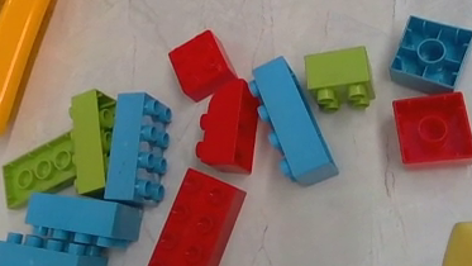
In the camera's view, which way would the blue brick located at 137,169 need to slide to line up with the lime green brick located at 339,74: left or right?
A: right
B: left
A

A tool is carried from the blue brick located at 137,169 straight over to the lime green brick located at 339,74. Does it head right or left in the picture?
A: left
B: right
B

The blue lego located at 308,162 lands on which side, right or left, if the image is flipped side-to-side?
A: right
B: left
B

